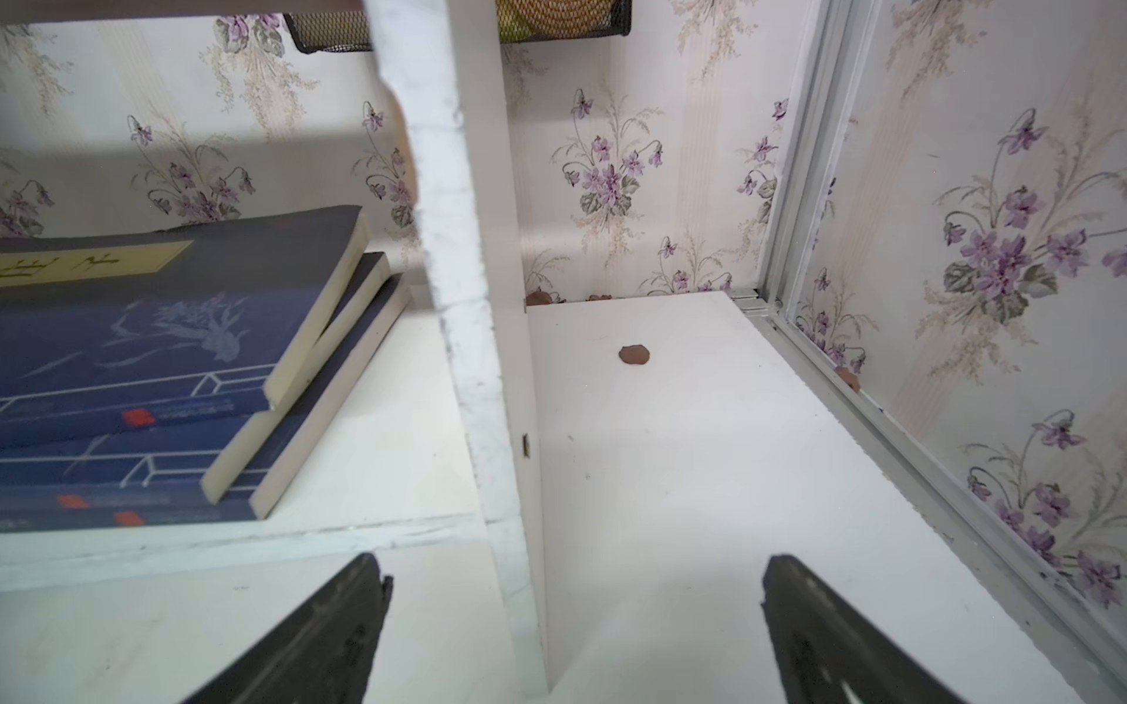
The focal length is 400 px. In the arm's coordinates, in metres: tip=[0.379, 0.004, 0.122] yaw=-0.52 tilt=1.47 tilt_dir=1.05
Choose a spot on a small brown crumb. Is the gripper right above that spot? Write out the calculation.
Small brown crumb: pixel (634, 354)
Going straight down, the gripper lands: below the image
Gap right in the image ≈ 0.060 m
Gap up in the image ≈ 0.266 m
Image right, in the arm's axes = (cos(yaw), sin(yaw)) = (cos(-0.52), sin(-0.52)) = (0.868, -0.497)
Image up, in the arm's axes = (-sin(yaw), cos(yaw)) = (0.497, 0.868)
Move = gap right · image right + gap up · image up = 0.060 · (0.868, -0.497) + 0.266 · (0.497, 0.868) = (0.184, 0.201) m
Goal = tip + move = (0.379, 0.004) + (0.184, 0.201) = (0.563, 0.205) m
Length of the move = √(0.184² + 0.201²) = 0.273 m
Lined up (within 0.02 m)? 0.273 ≥ 0.02, so no
